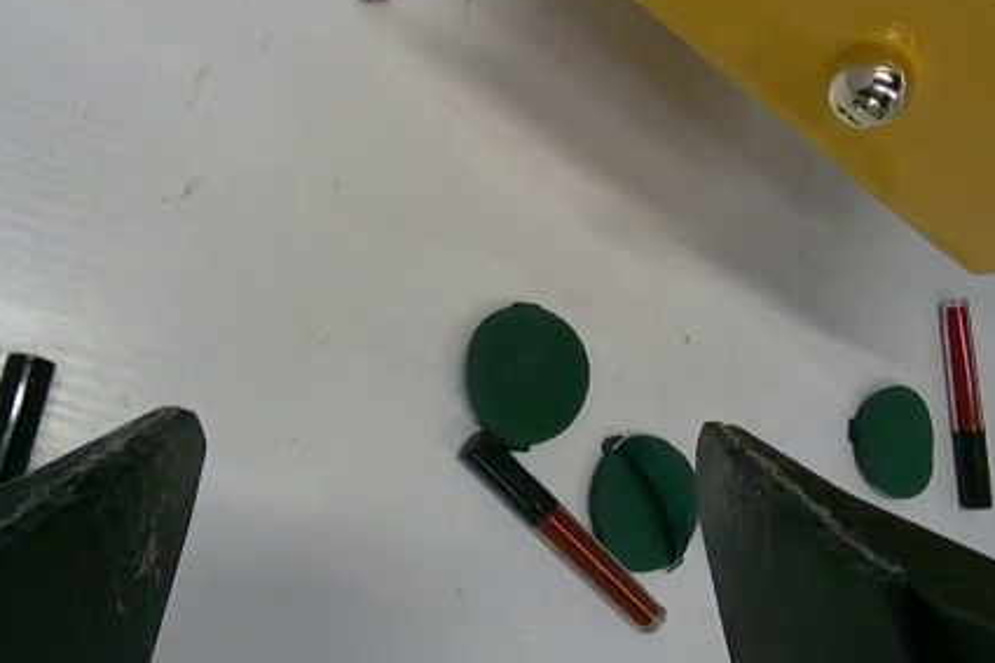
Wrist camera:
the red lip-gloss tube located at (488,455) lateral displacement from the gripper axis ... Right 0.8 centimetres.
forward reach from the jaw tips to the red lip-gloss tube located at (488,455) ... 9.1 centimetres.
